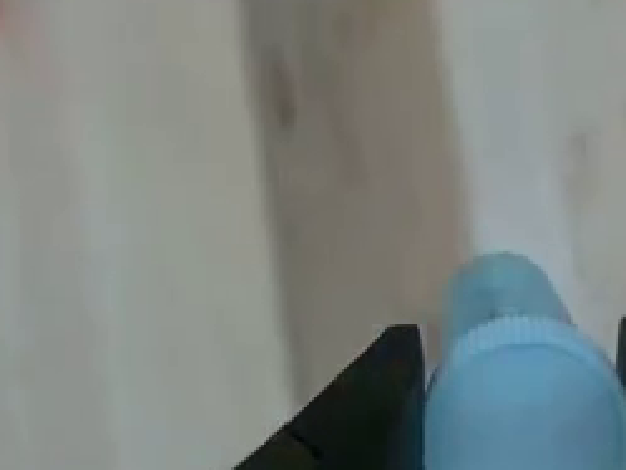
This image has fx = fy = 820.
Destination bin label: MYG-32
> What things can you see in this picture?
A light blue bottle-like object with a ridged ring, dark gripper jaws, and a blurry pale wood-look surface.
> Give me the depth of the surface at (478, 46). Use cm.
About 36.3 centimetres from the camera.
> What is the distance between the camera and the surface at (49, 252)? Use cm.
Its depth is about 26.6 centimetres.
> Range to the surface at (353, 390)? Use cm.
Somewhere near 8.5 centimetres.
> How far back from the lens is the pale blue bottle at (521, 420)? Use cm.
10.0 centimetres, roughly.
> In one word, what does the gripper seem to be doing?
Grasping
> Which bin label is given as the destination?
MYG-32
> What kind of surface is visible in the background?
Pale wood-look planks
